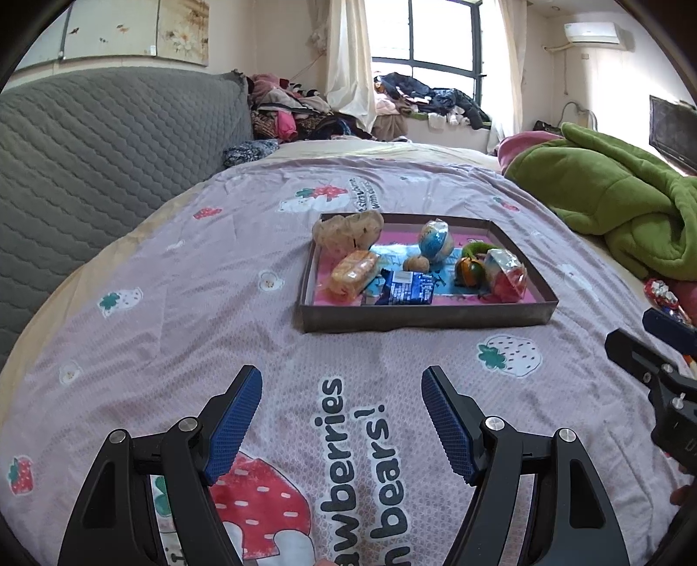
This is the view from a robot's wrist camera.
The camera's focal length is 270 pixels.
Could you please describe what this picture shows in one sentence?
Two black gripper fingers with blue pads reach over a bed with a strawberry-patterned cover, where a shallow tray holds snacks and other small items, in a bedroom with clothes piled by the window.
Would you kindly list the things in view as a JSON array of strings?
["black gripper fingers with blue pads", "bed with strawberry-patterned cover", "shallow dark tray", "blue snack packet", "wrapped bread-like item", "round brown item", "orange fruit with green on top", "shiny blue and white ball-shaped item", "shiny red and silver wrapped item", "crumpled beige item", "green blanket", "grey quilted headboard", "piles of clothes", "window", "curtains", "air conditioner", "dark screen on the wall", "wall pictures"]
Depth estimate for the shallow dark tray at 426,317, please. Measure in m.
Roughly 0.254 metres
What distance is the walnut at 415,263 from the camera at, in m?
Roughly 0.311 metres
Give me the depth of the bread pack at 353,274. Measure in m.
Roughly 0.293 metres
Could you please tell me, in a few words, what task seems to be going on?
Picking or placing items in a tray
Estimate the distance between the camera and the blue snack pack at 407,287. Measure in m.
Roughly 0.278 metres
